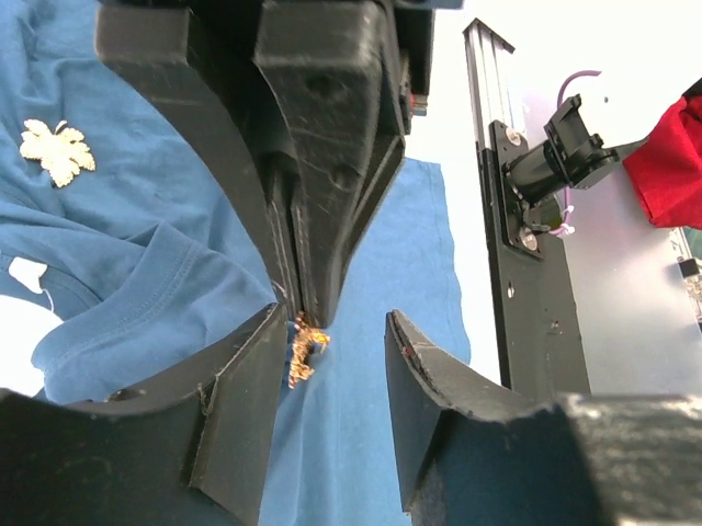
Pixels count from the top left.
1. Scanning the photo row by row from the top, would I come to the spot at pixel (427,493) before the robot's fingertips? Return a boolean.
false
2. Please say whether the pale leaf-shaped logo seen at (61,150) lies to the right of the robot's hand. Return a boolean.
false
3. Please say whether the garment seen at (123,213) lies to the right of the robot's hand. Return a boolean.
false
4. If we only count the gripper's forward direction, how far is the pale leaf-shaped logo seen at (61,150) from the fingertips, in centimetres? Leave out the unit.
14
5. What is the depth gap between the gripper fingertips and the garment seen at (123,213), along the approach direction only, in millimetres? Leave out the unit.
113
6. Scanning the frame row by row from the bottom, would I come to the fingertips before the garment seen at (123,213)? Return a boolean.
true
